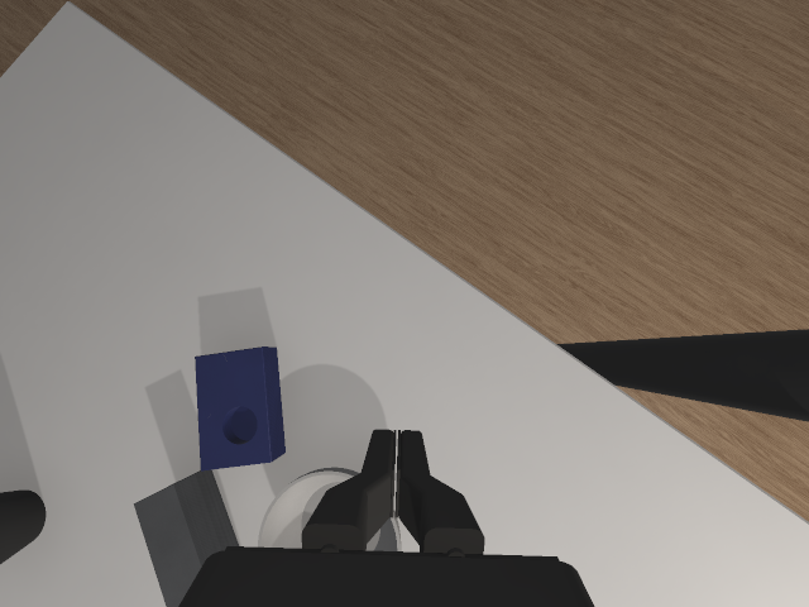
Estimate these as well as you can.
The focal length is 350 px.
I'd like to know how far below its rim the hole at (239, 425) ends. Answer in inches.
0.5
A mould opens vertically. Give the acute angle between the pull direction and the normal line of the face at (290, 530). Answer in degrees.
48
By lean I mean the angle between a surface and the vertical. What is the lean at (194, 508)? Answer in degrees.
0
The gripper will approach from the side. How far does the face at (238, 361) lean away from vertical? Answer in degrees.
90
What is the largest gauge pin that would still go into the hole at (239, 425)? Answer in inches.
1.1
